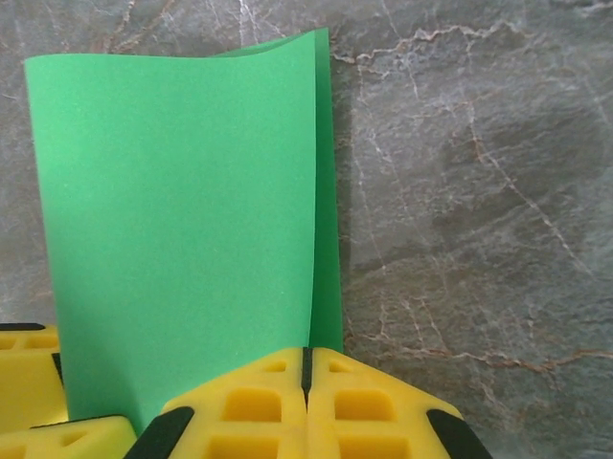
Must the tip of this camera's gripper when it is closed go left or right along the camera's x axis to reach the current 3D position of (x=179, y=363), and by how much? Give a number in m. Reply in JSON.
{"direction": "left", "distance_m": 0.039}

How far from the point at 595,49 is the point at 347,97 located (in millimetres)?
47

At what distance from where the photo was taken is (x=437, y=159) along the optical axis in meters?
0.081

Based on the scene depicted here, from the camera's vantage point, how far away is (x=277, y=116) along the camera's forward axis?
9.2cm

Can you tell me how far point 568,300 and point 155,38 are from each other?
126 mm

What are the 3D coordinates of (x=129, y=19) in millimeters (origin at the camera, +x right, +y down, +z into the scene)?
(-56, -64, 114)

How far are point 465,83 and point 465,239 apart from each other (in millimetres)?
32

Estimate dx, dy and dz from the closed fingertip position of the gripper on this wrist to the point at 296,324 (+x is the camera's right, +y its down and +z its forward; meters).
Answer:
(-0.004, -0.010, 0.004)

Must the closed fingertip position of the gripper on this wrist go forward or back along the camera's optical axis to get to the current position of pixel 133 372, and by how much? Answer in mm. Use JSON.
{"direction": "forward", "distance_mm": 22}

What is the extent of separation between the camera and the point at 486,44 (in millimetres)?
74

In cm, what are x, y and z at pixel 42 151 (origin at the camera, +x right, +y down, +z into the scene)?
(-7.9, -2.2, 10.9)

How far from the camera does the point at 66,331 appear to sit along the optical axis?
11.7cm

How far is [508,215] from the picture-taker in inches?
3.01

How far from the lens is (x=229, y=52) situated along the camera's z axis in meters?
0.099

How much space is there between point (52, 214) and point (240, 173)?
0.201 ft

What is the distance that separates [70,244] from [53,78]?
48 millimetres

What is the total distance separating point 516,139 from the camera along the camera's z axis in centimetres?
7.4

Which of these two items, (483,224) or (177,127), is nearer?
(483,224)

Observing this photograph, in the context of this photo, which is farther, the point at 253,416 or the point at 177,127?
the point at 177,127

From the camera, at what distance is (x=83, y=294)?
0.113 m

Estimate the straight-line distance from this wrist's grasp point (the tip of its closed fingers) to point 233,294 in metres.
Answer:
0.028

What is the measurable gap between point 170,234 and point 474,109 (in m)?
0.082

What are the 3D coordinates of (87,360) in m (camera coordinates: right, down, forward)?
(-0.071, 0.043, 0.119)

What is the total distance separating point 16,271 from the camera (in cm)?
16.4
